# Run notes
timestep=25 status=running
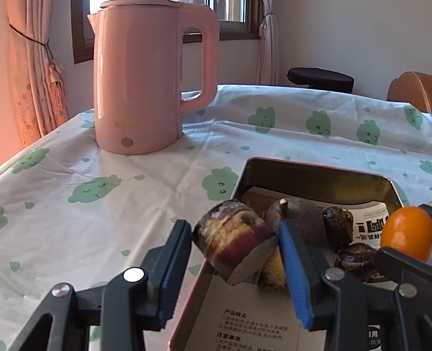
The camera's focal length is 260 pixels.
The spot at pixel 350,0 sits 1696 mm from the camera.
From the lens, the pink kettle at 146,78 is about 305 mm away.
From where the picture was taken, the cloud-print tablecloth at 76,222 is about 222 mm away.
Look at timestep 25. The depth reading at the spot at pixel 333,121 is 382 mm.
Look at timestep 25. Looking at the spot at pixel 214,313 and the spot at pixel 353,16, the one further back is the spot at pixel 353,16.
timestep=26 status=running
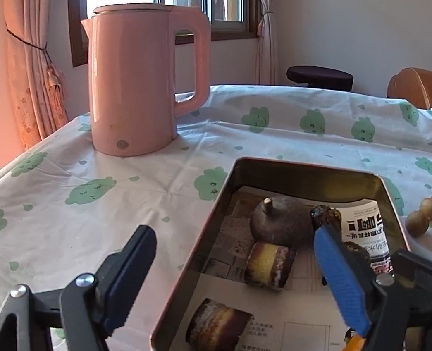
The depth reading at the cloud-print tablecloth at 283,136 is 375 mm.
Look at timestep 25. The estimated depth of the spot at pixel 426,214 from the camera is 104 mm.
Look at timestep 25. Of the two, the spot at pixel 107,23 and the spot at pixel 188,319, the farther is the spot at pixel 107,23.
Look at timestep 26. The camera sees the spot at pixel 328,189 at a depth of 237 mm.
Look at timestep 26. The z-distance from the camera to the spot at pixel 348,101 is 392 mm.
